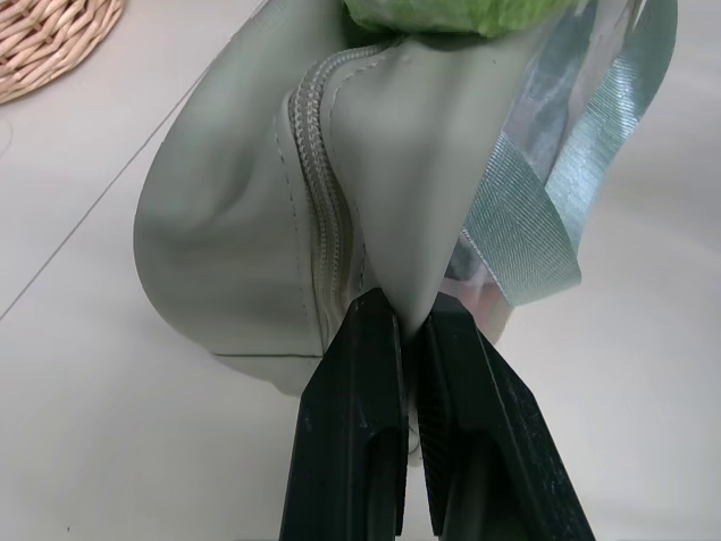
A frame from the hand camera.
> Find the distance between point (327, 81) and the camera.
0.085 meters
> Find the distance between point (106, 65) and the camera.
0.322 meters
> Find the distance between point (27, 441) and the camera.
0.216 meters
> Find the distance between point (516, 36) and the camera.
0.080 meters
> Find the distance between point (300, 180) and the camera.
0.087 meters
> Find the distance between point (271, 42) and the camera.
0.097 meters
